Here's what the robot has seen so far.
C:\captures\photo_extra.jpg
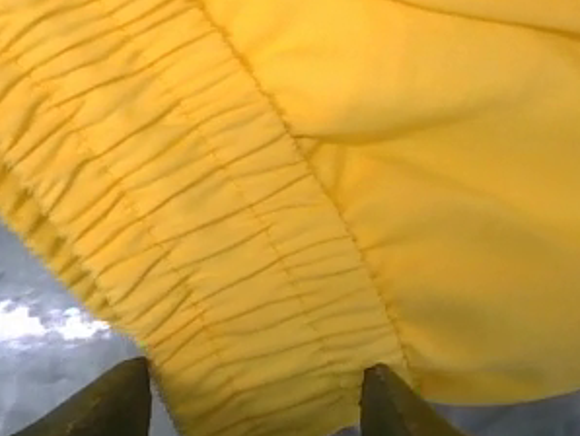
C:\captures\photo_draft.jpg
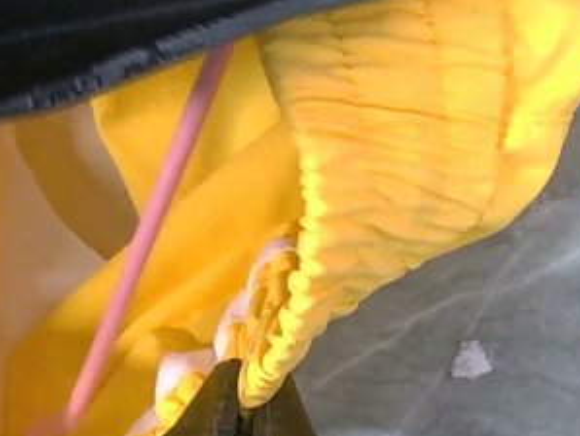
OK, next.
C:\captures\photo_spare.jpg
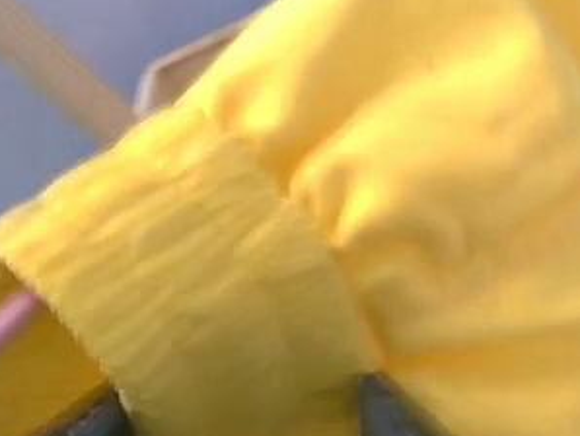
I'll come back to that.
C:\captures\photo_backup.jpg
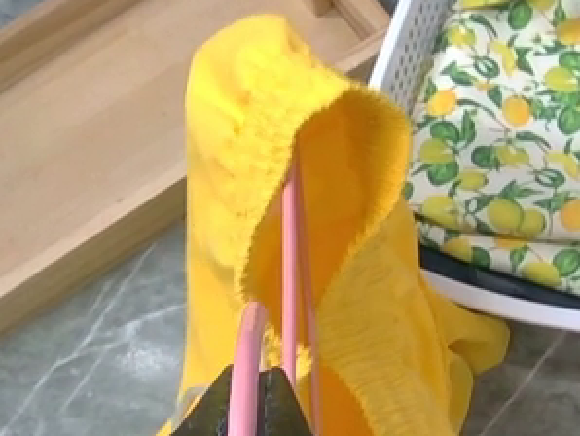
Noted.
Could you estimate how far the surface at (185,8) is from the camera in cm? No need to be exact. 71 centimetres
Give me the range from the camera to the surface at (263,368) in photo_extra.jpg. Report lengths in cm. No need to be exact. 15 centimetres
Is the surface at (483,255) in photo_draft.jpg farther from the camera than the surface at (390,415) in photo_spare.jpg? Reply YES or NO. YES
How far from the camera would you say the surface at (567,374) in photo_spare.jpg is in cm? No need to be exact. 15 centimetres
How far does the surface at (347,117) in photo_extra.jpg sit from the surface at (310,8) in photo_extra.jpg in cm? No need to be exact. 2 centimetres
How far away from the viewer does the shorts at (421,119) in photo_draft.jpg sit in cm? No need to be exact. 13 centimetres
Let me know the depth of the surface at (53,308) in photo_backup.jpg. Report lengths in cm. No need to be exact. 62 centimetres
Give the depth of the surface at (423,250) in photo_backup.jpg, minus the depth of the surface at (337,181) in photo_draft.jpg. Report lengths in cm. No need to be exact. 43 centimetres
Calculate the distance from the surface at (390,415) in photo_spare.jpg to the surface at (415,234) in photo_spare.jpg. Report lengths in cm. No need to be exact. 4 centimetres
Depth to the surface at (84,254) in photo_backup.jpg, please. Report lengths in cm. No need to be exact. 59 centimetres
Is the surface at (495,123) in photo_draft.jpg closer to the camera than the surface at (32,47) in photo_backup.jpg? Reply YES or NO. YES
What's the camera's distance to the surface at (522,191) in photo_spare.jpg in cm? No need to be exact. 16 centimetres
